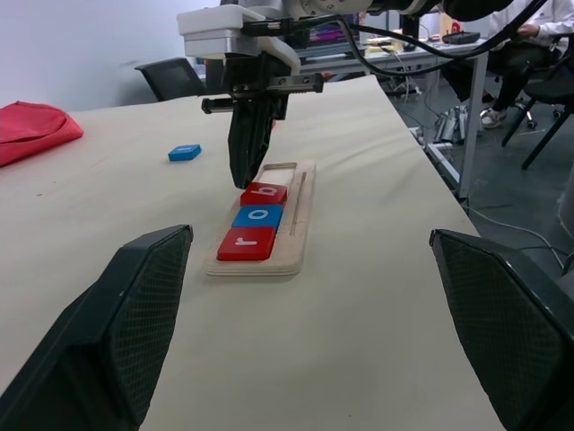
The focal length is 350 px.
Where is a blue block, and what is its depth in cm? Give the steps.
Location: (185, 153)
Endpoints: (167, 154), (200, 151)
Size in the image = sqrt((200 - 167)^2 + (154 - 151)^2) = 33 px
True size ≈ 4.0 cm
Depth = focal length * true size / size in the image = 350 * 4.0 / 33 = 42.4 cm
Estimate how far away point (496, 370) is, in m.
0.072
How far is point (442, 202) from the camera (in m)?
0.264
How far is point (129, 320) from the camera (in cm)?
6.3
